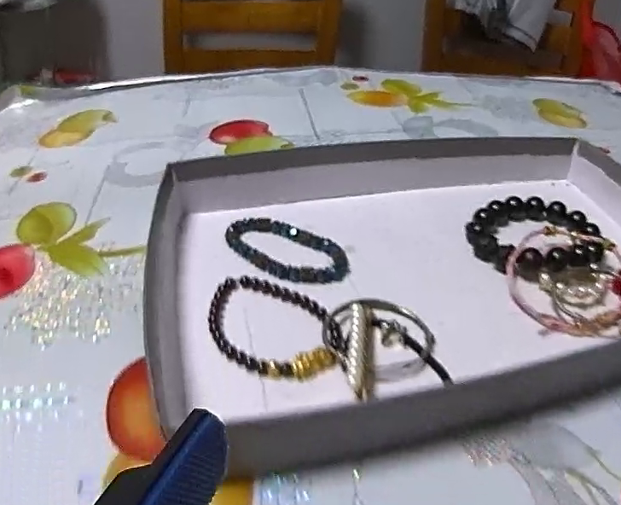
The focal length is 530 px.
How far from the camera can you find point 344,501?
170 mm

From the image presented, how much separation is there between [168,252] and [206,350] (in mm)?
64

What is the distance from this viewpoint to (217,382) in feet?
0.696

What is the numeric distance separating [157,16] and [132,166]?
984mm

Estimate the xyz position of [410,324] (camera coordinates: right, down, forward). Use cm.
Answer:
(4.6, 3.4, 24.1)

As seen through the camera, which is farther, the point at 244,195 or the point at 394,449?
the point at 244,195

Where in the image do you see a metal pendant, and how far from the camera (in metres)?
(360, 356), 0.214 metres

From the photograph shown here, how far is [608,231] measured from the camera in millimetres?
308

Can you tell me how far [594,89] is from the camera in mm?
590

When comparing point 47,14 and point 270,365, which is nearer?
point 270,365

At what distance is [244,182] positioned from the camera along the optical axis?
0.319m

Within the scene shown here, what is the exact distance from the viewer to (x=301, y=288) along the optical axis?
0.264 meters

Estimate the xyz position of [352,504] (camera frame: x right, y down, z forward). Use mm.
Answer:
(11, 88, 169)

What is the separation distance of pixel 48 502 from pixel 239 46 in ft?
3.831

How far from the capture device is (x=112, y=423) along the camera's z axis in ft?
0.647

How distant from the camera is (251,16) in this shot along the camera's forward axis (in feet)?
3.581

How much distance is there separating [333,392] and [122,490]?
0.431 ft

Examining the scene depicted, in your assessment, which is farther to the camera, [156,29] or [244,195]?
[156,29]
